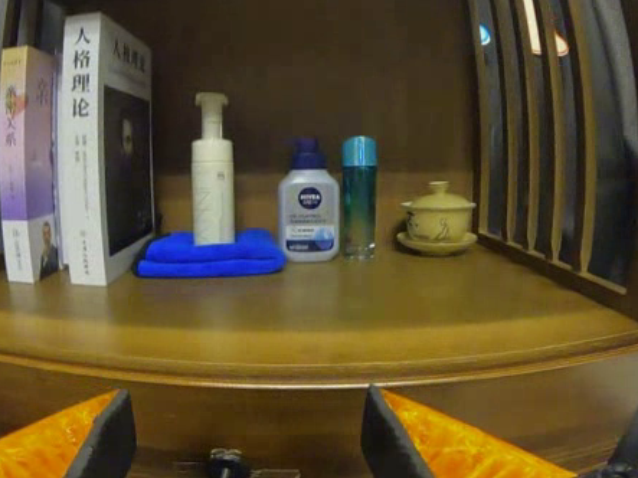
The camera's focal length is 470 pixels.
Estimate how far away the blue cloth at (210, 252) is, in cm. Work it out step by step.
True size: about 12.7 cm
Edge pixels: (139, 256), (280, 250)
Apparent size = sqrt((280 - 139)^2 + (256 - 250)^2) = 141 px
Depth = focal length * true size / apparent size = 470 * 12.7 / 141 = 42.3 cm
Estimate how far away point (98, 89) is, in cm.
36.5
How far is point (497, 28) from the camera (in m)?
0.44
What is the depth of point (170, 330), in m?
0.29
